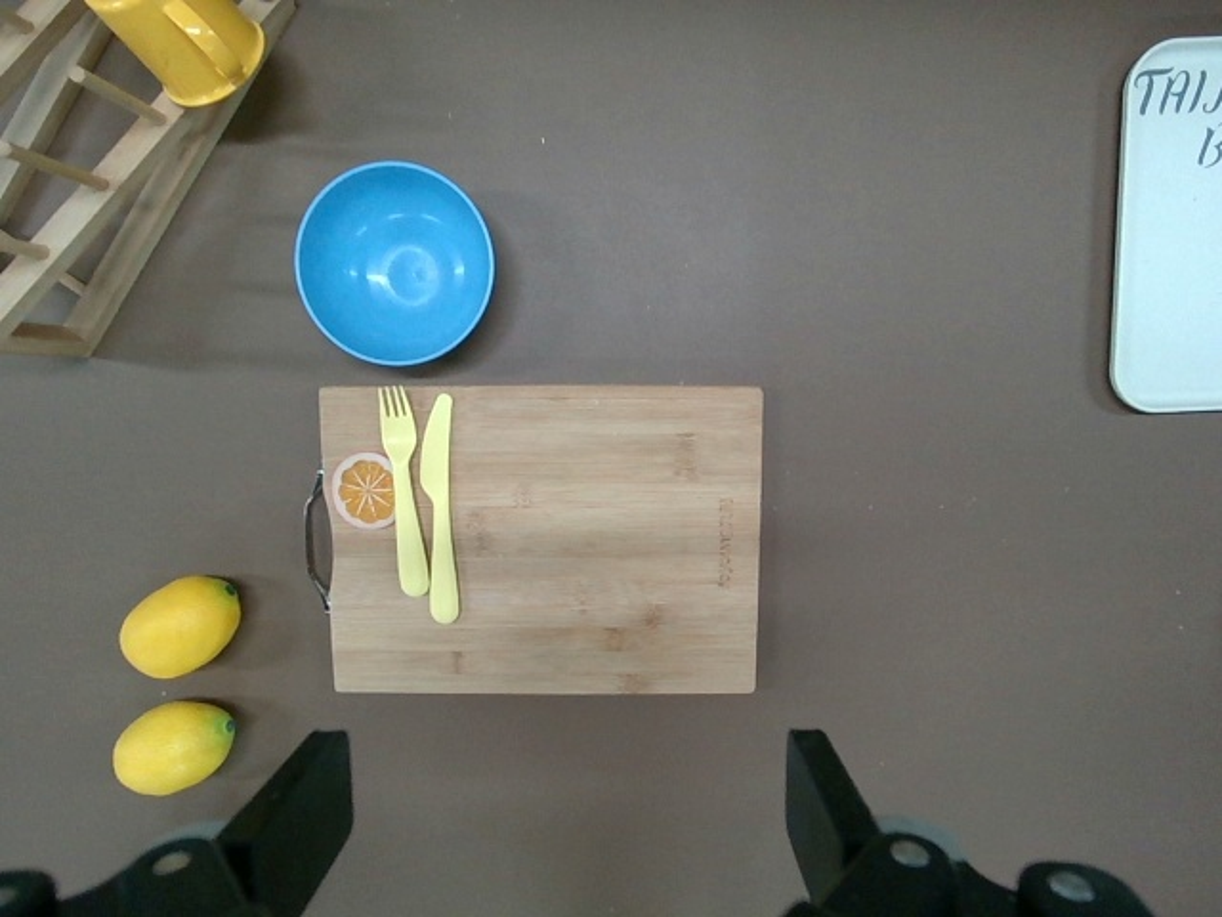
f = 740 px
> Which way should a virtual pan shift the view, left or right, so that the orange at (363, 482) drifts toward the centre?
Left.
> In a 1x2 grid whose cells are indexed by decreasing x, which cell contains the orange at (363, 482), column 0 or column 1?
Column 1.
